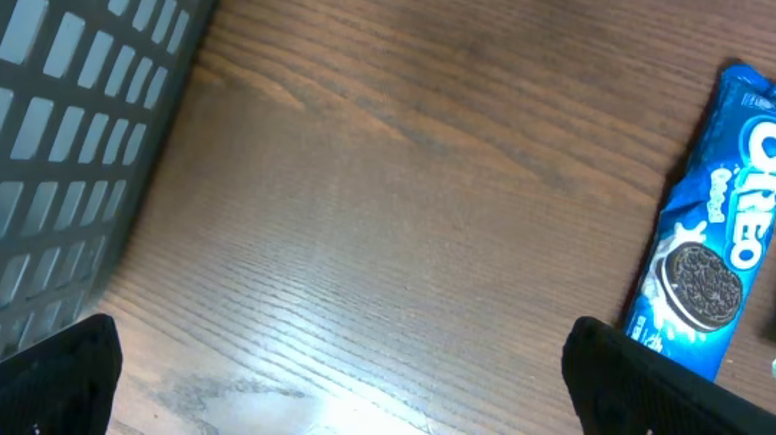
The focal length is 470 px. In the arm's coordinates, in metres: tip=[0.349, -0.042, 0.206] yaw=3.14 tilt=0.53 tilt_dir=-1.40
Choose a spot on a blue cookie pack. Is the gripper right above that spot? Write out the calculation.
Blue cookie pack: pixel (713, 236)
Spot straight below the gripper: (369, 249)
Error right in the picture ≈ 0.193 m
Error up in the picture ≈ 0.014 m
Picture right, in the arm's axes = (cos(yaw), sin(yaw)) = (cos(3.14), sin(3.14)) = (-1.000, 0.002)
Picture up, in the arm's axes = (-sin(yaw), cos(yaw)) = (-0.002, -1.000)
Move = error right · picture right + error up · picture up = 0.193 · (-1.000, 0.002) + 0.014 · (-0.002, -1.000) = (-0.193, -0.014) m
Target = tip + move = (0.349, -0.042) + (-0.193, -0.014) = (0.156, -0.056) m
Length of the move = √((-0.193)² + (-0.014)²) = 0.194 m
Lined up (within 0.02 m)? 0.194 ≥ 0.02, so no
